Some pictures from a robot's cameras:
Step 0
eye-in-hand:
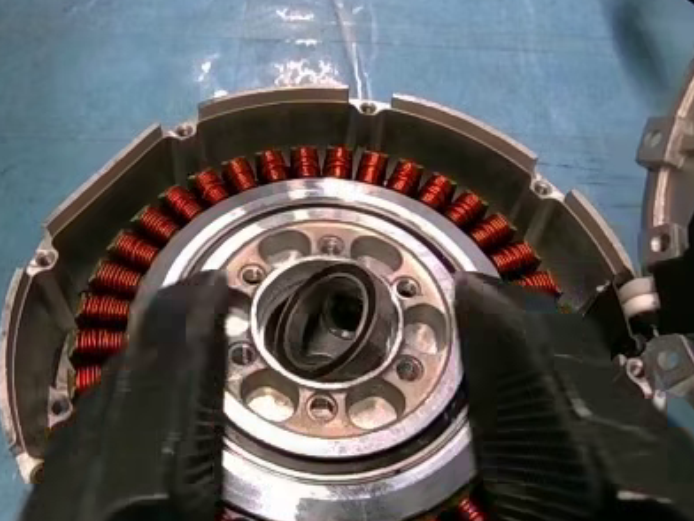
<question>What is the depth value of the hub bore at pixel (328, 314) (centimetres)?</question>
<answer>11.4</answer>
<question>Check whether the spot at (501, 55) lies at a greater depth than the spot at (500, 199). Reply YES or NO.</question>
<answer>YES</answer>
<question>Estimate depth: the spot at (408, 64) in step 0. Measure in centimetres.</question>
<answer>18.5</answer>
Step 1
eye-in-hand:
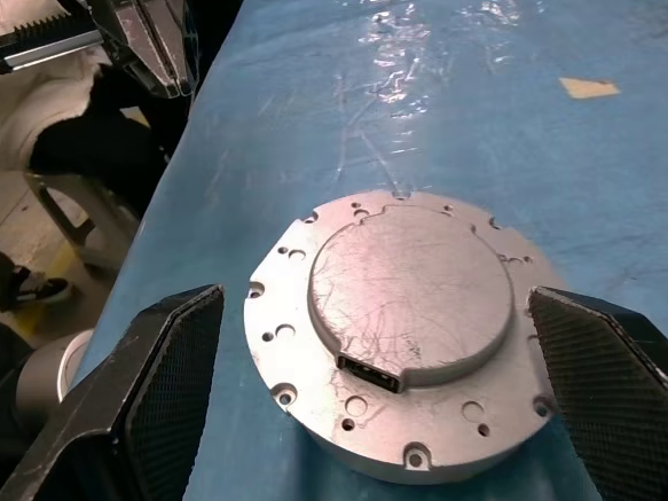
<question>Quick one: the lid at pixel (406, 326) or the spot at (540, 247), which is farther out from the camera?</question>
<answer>spot at (540, 247)</answer>
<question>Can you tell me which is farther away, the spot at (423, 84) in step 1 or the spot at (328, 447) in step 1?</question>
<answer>spot at (423, 84) in step 1</answer>
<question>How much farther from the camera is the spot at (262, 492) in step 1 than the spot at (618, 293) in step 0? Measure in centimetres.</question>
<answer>3.7</answer>
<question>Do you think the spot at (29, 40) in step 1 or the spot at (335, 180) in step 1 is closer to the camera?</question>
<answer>spot at (29, 40) in step 1</answer>
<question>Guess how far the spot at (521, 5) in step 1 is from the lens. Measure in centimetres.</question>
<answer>37.3</answer>
